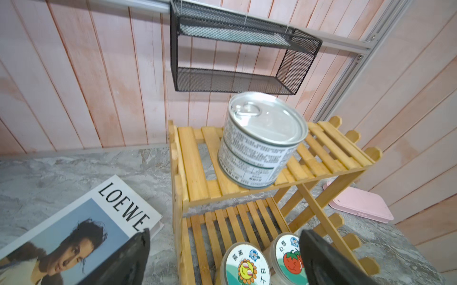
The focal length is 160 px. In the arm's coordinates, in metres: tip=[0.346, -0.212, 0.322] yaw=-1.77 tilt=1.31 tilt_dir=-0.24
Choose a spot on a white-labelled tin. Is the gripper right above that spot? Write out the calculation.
White-labelled tin: pixel (265, 129)
Going straight down, the gripper lands: below the image
Error right in the image ≈ 0.028 m
Error up in the image ≈ 0.068 m
Image right, in the arm's axes = (cos(yaw), sin(yaw)) = (cos(-1.77), sin(-1.77)) = (-0.198, -0.980)
Image up, in the arm's axes = (-sin(yaw), cos(yaw)) = (0.980, -0.198)
Move = error right * image right + error up * image up = 0.028 * (-0.198, -0.980) + 0.068 * (0.980, -0.198) = (0.061, -0.041) m
Goal = tip + move = (0.346, -0.212) + (0.061, -0.041) = (0.407, -0.253) m
Length of the move = sqrt(0.061^2 + (-0.041)^2) = 0.073 m
Lined up (within 0.02 m)? 0.073 >= 0.02, so no
